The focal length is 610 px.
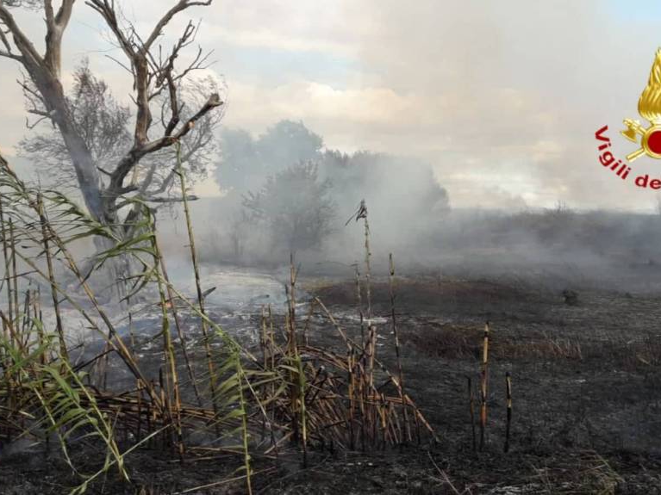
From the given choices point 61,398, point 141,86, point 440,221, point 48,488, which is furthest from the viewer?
point 440,221

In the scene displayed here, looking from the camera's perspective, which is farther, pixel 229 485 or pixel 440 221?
pixel 440 221

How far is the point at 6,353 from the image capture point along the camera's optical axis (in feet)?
13.5

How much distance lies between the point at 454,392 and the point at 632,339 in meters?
5.10

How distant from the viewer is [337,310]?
13974 millimetres

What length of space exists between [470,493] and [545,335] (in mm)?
7419

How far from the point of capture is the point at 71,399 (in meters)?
3.25

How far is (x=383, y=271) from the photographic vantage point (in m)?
23.8

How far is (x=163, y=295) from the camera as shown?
12.6 ft

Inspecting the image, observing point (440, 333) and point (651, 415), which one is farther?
point (440, 333)

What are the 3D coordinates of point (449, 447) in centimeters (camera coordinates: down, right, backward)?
(166, 98, -508)

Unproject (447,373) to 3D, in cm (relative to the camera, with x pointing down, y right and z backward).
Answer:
(169, 157, -823)

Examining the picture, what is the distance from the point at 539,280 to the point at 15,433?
1808 cm

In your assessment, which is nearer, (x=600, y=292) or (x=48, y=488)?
(x=48, y=488)

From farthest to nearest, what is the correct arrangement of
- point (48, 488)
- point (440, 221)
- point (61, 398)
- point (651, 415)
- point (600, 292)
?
1. point (440, 221)
2. point (600, 292)
3. point (651, 415)
4. point (61, 398)
5. point (48, 488)

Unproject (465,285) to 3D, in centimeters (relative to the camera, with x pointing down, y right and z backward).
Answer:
(107, 382, -1734)

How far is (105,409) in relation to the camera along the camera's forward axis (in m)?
4.71

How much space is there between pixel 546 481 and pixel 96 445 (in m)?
3.41

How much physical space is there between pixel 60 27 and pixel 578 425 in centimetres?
1304

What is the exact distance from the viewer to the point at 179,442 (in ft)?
13.7

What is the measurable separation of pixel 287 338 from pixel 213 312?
8.24 m

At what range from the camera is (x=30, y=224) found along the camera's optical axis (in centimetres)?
368

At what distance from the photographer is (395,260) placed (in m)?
28.8
